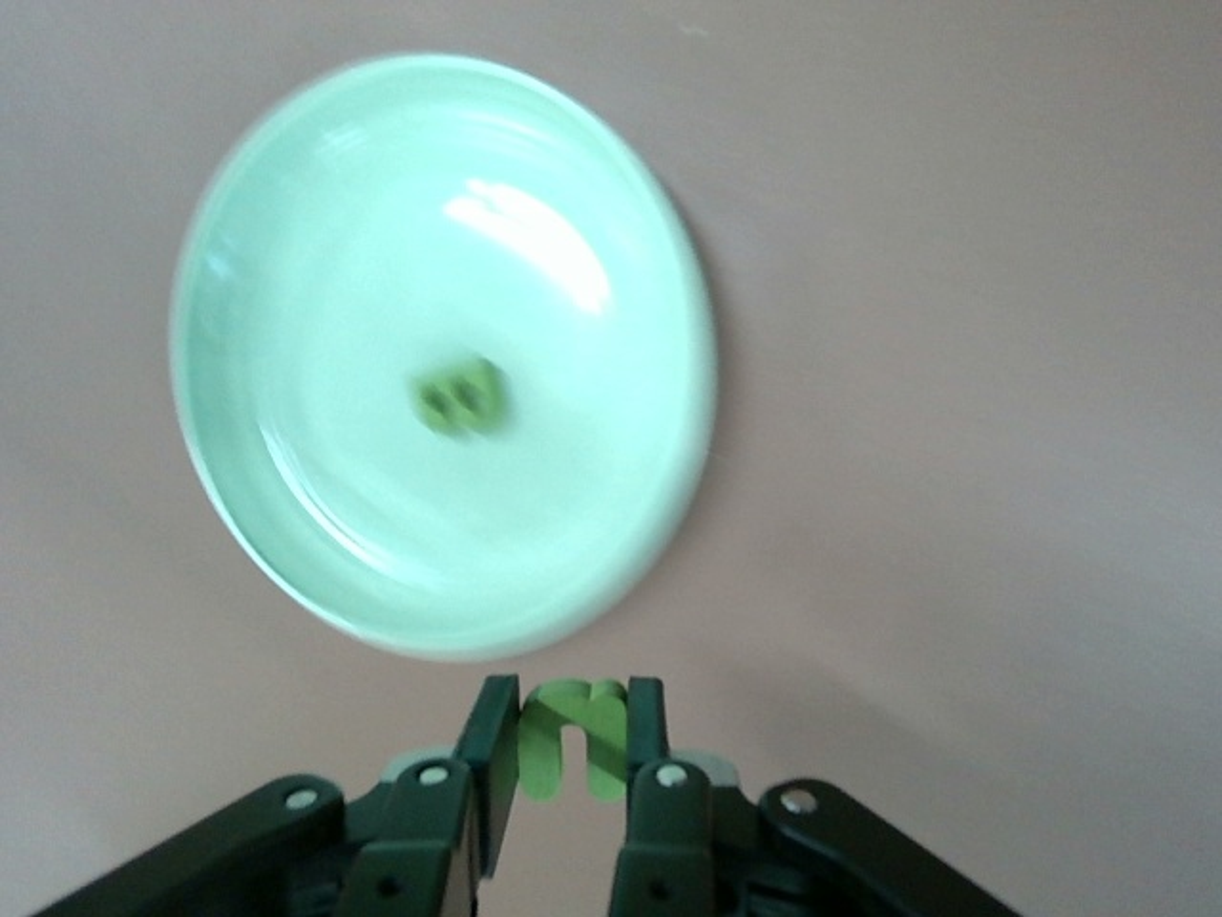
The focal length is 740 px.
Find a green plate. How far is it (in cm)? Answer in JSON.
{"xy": [443, 362], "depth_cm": 27.1}
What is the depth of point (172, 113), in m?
0.295
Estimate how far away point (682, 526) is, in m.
0.258
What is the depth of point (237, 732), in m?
0.323
